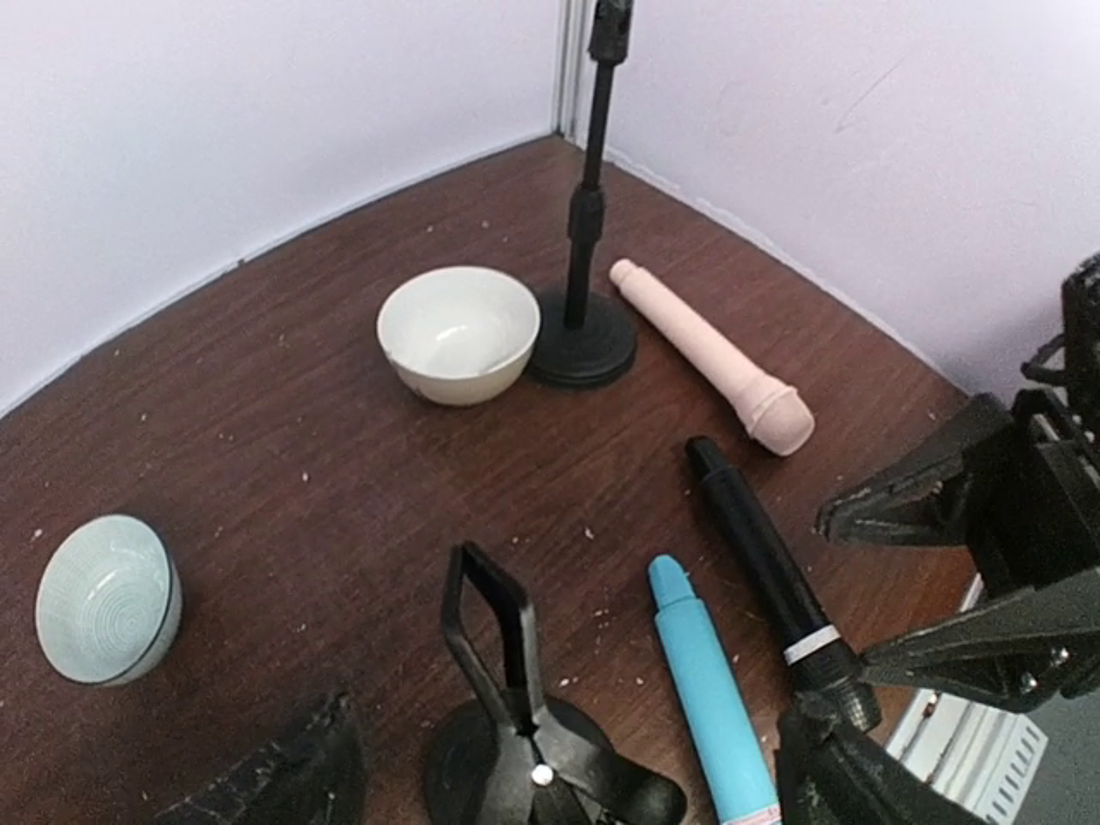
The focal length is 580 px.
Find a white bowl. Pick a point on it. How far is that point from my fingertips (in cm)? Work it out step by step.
Where the fingertips would meet: pixel (571, 729), depth ~ 9.3 cm
White bowl: pixel (456, 325), depth ~ 45.2 cm
Forward = object depth - fingertip depth = 45.2 - 9.3 = 35.9 cm
Right of the fingertips ~ -8.8 cm
Down from the fingertips ~ -13.6 cm
Distance = sqrt(forward**2 + right**2 + down**2) = sqrt(35.9**2 + (-8.8)**2 + (-13.6)**2) = 39.4 cm
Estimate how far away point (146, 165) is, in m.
0.411
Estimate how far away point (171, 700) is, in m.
0.281
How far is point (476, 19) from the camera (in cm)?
56.5
